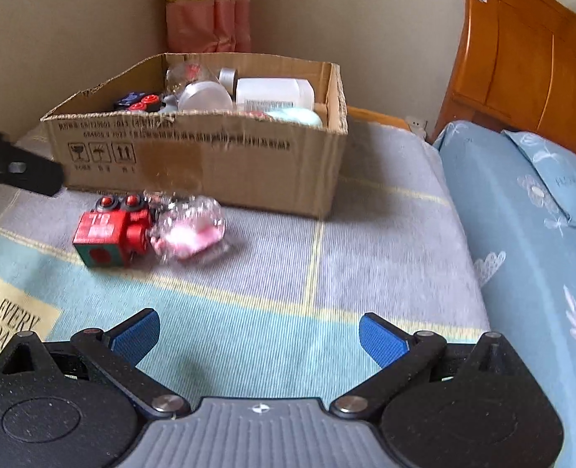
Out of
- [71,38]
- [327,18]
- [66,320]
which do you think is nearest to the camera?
[66,320]

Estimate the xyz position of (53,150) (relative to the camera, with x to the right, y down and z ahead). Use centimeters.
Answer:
(-20.2, -7.5, 20.7)

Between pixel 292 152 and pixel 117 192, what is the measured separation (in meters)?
0.154

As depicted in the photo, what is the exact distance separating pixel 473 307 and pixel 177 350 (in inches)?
8.03

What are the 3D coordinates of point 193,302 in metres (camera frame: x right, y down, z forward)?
(-0.056, 0.042, 0.178)

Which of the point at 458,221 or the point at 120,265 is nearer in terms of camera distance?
the point at 120,265

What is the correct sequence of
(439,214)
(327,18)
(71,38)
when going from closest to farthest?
(439,214) < (71,38) < (327,18)

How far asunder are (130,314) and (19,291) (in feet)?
0.316

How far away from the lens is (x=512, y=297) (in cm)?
44.3

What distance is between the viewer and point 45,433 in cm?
3.4

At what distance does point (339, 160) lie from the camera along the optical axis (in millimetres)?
202

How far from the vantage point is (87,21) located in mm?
421

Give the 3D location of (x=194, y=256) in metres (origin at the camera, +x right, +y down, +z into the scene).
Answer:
(-0.063, 0.015, 0.204)

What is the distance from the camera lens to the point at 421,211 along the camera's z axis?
27.1 cm

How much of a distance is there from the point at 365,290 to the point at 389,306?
0.019 m

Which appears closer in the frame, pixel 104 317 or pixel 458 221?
pixel 104 317

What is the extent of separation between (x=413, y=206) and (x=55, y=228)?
31.7 cm

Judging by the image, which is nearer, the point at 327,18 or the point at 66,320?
the point at 66,320

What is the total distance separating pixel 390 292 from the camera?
200mm

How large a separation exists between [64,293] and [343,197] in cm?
23.4

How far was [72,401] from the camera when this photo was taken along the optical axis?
0.151 ft

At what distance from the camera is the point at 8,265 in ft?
0.556

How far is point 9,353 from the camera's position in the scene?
0.184ft
